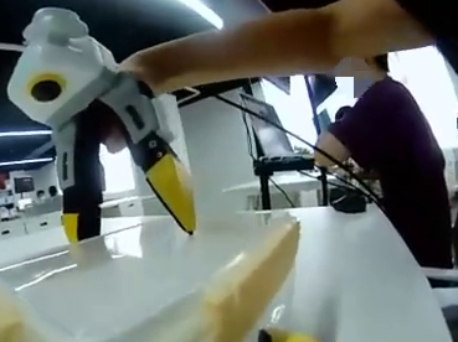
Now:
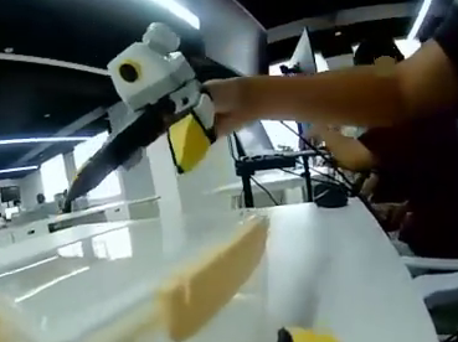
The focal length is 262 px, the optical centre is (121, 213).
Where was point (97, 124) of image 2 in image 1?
hidden
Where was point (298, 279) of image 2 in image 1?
[319, 286]
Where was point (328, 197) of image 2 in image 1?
[346, 202]
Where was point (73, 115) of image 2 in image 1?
hidden
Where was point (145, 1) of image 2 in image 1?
out of view
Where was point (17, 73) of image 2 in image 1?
hidden
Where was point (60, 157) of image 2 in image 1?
hidden
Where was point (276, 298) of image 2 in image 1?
[297, 304]
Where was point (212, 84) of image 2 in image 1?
moved
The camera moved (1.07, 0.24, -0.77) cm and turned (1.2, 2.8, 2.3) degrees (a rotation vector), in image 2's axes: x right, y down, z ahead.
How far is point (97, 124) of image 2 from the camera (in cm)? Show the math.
In image 1: hidden, so can't triangulate
Depth by eye: about 525.9 cm
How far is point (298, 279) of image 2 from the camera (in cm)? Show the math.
In image 1: (319, 286)
Lens distortion: too large to triangulate
Depth by eye: about 20.9 cm
